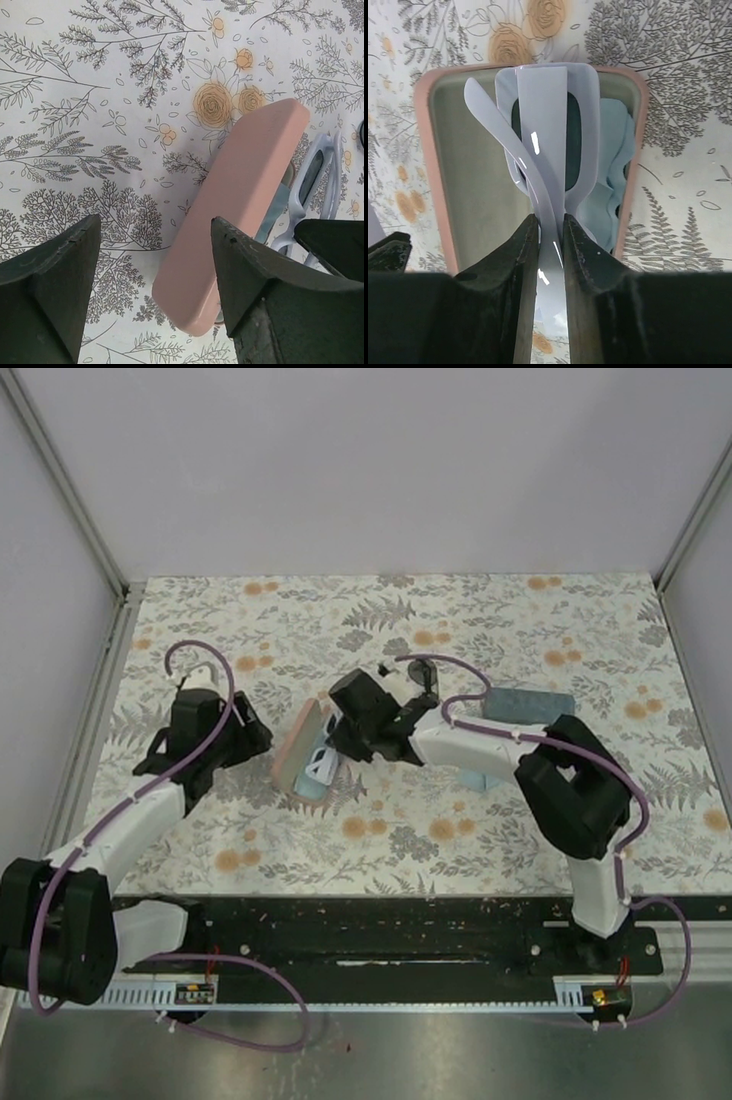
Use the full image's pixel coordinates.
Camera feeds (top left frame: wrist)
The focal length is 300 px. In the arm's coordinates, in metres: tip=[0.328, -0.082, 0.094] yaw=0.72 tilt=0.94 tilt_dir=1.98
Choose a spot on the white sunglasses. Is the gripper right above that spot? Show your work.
White sunglasses: pixel (312, 182)
Going straight down, the gripper lands at: (112, 210)
Gap right in the image: about 0.135 m
Gap up in the image: about 0.024 m
Image right, in the arm's axes = (cos(yaw), sin(yaw)) = (cos(0.72), sin(0.72)) = (0.752, 0.659)
Image up, in the arm's axes = (-sin(yaw), cos(yaw)) = (-0.659, 0.752)
Move = gap right * image right + gap up * image up = 0.135 * (0.752, 0.659) + 0.024 * (-0.659, 0.752) = (0.086, 0.107) m
Target = tip + move = (0.328, -0.082) + (0.086, 0.107) = (0.414, 0.025) m
Length of the move = sqrt(0.086^2 + 0.107^2) = 0.137 m
Lined up (within 0.02 m)? 0.137 >= 0.02, so no
